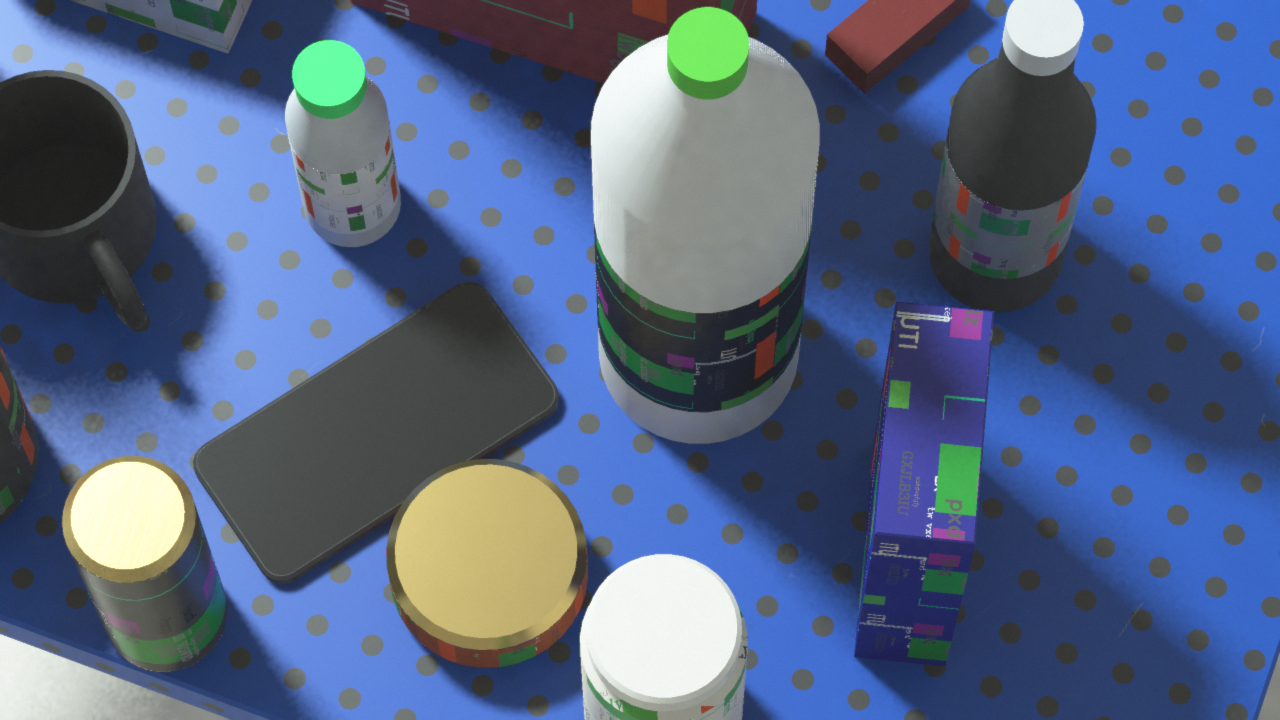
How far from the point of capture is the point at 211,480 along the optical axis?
168.6 cm

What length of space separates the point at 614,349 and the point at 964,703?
212 mm

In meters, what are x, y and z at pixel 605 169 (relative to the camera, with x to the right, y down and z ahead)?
(-0.013, -0.073, 1.489)

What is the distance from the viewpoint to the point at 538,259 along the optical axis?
1.73 meters

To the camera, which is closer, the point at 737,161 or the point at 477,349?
the point at 737,161

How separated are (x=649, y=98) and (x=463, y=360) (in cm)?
27.8

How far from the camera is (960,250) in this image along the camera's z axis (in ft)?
5.50

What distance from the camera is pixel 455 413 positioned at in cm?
169.7

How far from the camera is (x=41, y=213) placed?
173.6 centimetres

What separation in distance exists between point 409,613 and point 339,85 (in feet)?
0.73

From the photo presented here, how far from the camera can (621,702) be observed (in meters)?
1.55

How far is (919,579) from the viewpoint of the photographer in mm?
1556

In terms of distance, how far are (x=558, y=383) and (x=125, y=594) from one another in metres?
0.24

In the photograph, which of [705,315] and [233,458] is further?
[233,458]

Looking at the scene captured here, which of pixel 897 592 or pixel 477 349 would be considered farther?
pixel 477 349

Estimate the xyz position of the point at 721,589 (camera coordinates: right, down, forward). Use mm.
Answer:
(32, 91, 1546)

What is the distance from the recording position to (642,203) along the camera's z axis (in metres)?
1.48
